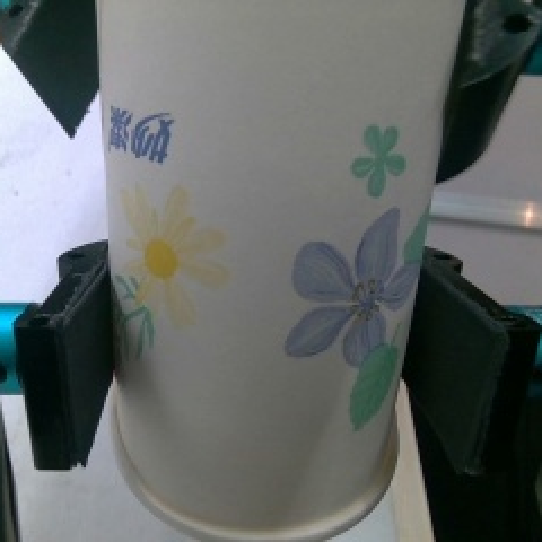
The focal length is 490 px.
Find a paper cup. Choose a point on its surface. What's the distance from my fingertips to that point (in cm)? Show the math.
Where the fingertips would meet: pixel (252, 303), depth ≈ 11.4 cm
Paper cup: pixel (274, 95), depth ≈ 6.0 cm
Ahead = object depth - fingertip depth = 6.0 - 11.4 = -5.4 cm
Right of the fingertips ≈ -0.2 cm
Down from the fingertips ≈ -2.9 cm
Distance = √(ahead² + right² + down²) = √((-5.4)² + (-0.2)² + (-2.9)²) = 6.1 cm
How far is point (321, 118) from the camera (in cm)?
6.1
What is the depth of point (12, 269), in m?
0.25
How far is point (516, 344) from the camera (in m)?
0.07
